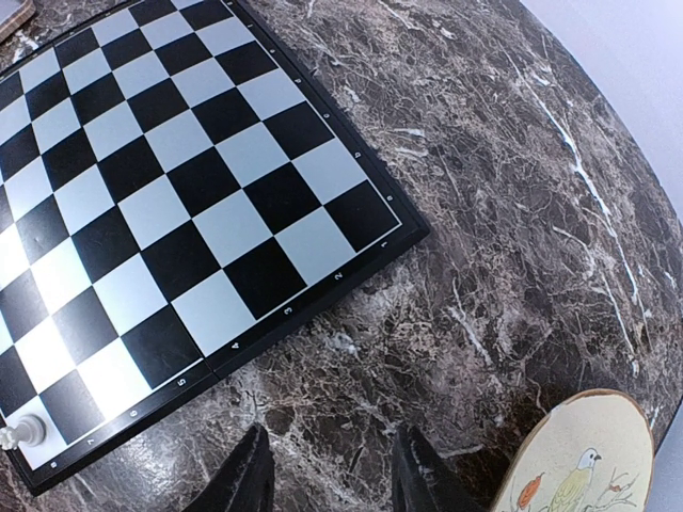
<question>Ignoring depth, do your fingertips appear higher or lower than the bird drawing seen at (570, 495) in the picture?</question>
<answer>The fingertips are higher in the picture.</answer>
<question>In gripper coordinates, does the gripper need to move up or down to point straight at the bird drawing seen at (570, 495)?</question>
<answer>The gripper should go down.</answer>
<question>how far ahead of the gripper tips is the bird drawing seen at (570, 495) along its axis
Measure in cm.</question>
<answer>Approximately 3.5 centimeters.</answer>
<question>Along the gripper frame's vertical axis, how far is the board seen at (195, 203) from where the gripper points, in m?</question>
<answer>It's 0.034 meters up in the gripper's frame.</answer>
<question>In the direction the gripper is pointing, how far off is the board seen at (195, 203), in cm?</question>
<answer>11.6 centimeters in the pointing direction.</answer>
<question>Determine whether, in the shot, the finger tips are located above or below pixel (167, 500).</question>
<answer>The finger tips appear above pixel (167, 500) in the shot.</answer>
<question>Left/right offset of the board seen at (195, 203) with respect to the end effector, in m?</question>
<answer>Looks like 0.073 meters to the left.</answer>
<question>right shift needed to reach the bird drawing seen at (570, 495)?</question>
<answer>yep</answer>
